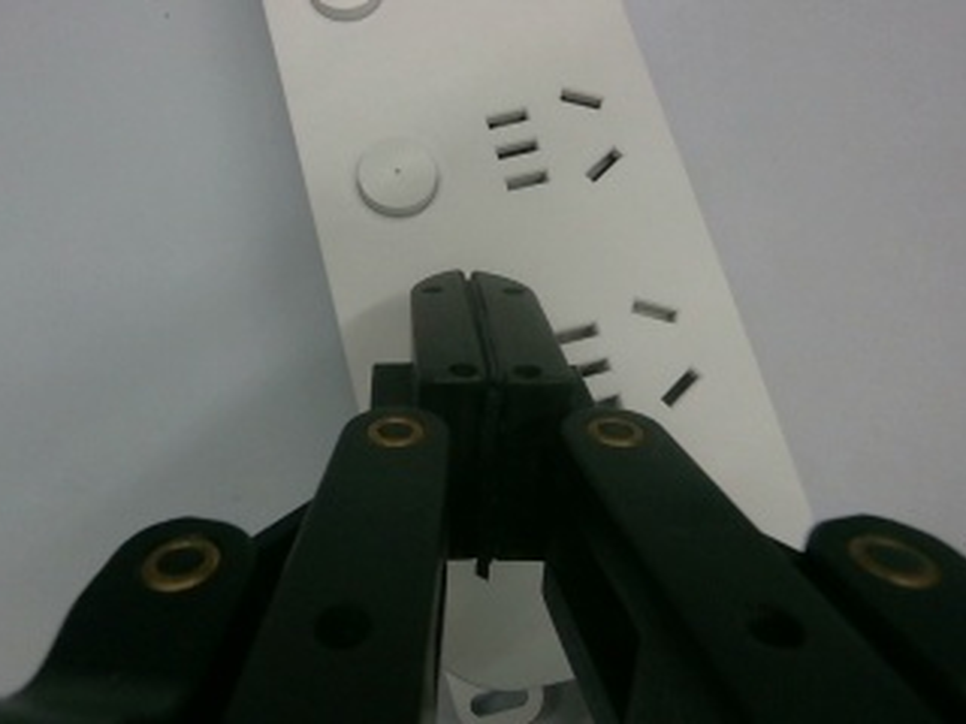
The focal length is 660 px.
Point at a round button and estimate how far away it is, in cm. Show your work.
Location: (396, 173)
Edge pixels: (357, 177), (439, 177)
Size in pixels = 439 - 357 = 82 px
Real size: about 1.5 cm
Distance from the camera = focal length * real size / size in pixels = 660 * 1.5 / 82 = 12.1 cm
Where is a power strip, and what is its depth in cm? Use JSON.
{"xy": [490, 158], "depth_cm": 12.3}
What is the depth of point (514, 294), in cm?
10.4
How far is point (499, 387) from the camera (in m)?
0.081
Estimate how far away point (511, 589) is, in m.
0.099
